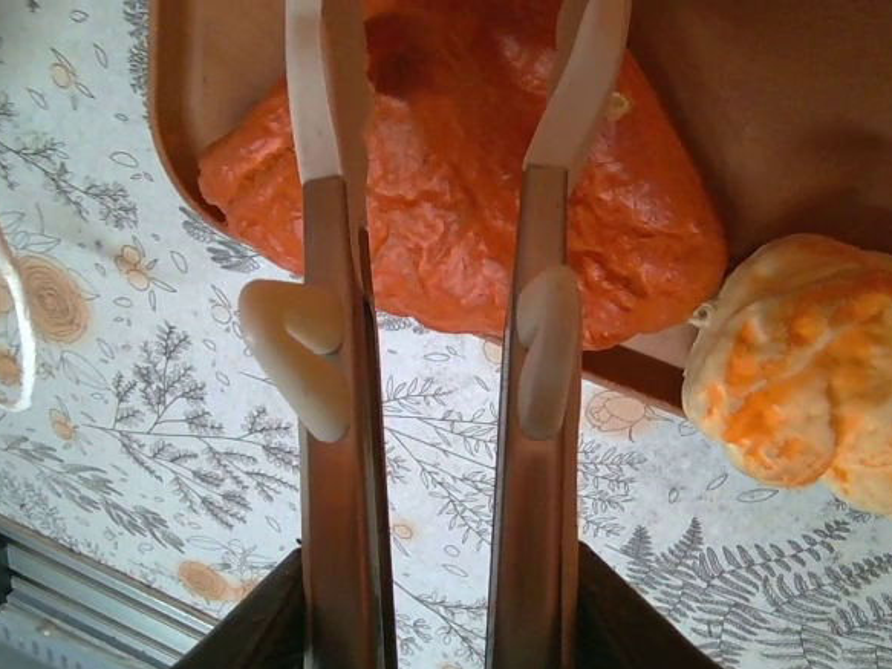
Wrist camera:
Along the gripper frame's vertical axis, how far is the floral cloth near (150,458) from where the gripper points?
0.089 metres down
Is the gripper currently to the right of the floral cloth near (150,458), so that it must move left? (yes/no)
yes
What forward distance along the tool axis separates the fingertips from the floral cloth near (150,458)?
roughly 0.158 metres
